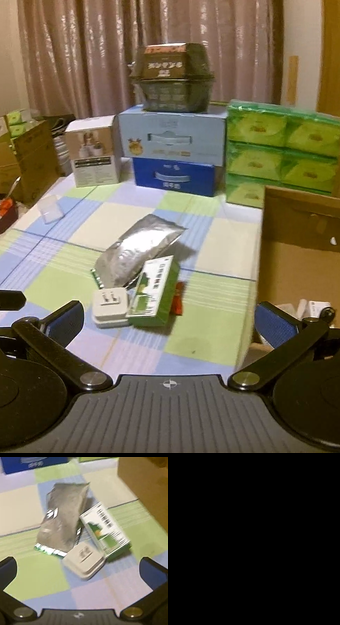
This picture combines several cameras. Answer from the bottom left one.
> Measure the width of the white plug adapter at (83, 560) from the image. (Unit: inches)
2.6 inches
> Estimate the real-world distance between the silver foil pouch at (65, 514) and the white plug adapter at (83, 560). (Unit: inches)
4.1 inches
